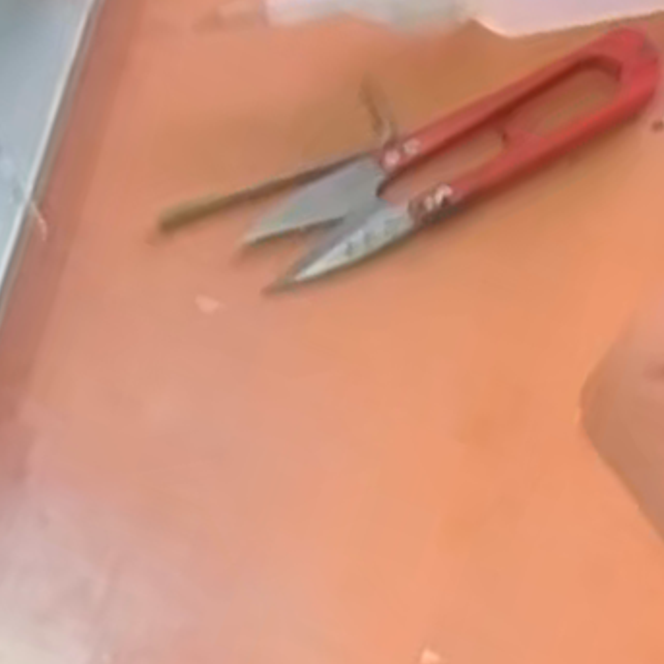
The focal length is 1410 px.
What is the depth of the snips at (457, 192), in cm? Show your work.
Endpoints: (271, 287), (661, 64)
Physical size ≈ 10.2 cm
Size in the image = √((661 − 271)² + (287 − 64)²) = 449 px
Depth = focal length × physical size ÷ size in the image = 1410 × 10.2 ÷ 449 = 32.0 cm
